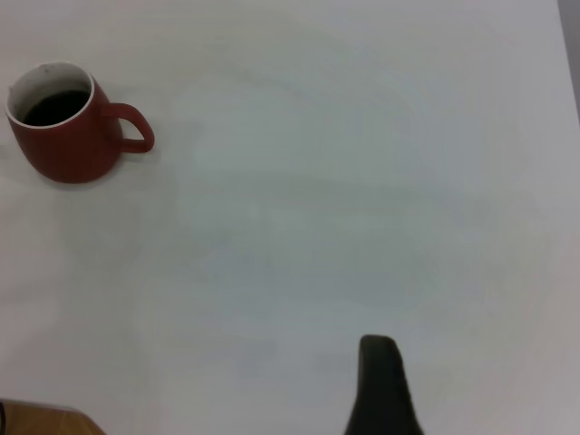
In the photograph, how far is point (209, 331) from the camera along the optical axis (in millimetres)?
490

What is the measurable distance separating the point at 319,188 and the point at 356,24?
0.790 ft

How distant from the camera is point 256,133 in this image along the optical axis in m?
0.595

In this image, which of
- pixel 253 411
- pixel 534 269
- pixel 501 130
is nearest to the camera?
pixel 253 411

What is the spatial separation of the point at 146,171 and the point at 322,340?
24.9 centimetres

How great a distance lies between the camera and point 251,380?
47.0 cm

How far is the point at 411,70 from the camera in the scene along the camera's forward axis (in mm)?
644

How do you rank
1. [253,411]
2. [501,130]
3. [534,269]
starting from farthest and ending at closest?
[501,130], [534,269], [253,411]

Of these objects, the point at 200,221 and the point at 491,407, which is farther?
the point at 200,221

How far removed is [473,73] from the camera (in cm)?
64.3

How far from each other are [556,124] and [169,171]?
1.389 ft

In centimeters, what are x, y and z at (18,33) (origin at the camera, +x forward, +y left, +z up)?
(65.5, 31.4, 22.3)

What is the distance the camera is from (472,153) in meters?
0.589

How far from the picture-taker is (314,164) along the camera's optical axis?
0.577m

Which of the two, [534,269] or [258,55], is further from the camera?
[258,55]

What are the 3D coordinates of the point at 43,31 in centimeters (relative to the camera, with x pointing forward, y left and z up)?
(65.7, 28.4, 22.6)

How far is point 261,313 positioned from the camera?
499 millimetres

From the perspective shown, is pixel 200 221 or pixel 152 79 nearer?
pixel 200 221

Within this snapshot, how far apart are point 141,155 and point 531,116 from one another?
1.398 ft

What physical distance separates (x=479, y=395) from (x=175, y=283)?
0.284m

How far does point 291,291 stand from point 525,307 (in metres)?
0.214

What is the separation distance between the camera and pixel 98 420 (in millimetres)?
452

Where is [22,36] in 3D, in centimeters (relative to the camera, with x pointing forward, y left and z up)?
(65.2, 30.8, 21.8)
